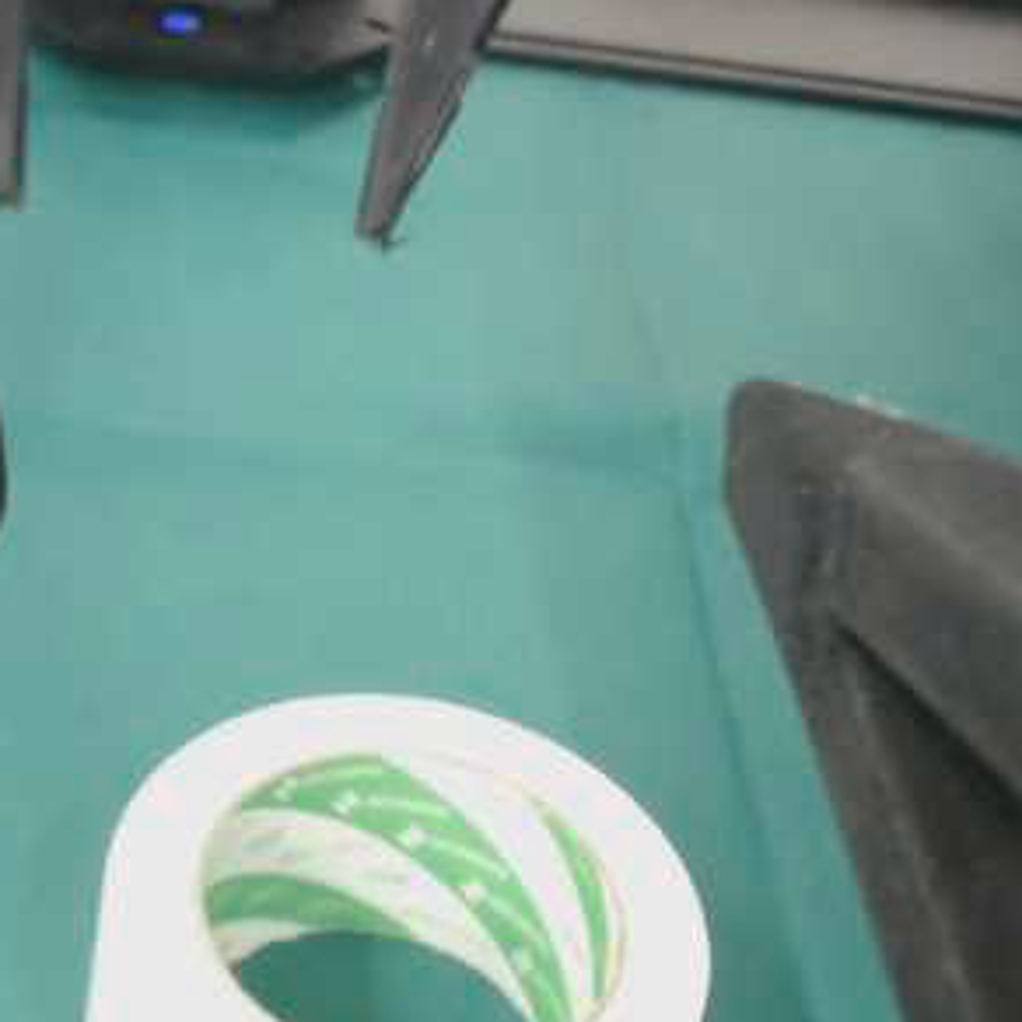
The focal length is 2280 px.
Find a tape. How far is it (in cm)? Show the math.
Location: (428, 824)
Endpoints: (103, 897), (694, 897)
Apparent size = 694 - 103 = 591 px
Real size ≈ 9.8 cm
Depth = focal length * real size / apparent size = 2280 * 9.8 / 591 = 37.8 cm
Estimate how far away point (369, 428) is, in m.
0.60
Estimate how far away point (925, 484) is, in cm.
12.2
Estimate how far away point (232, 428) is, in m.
0.59
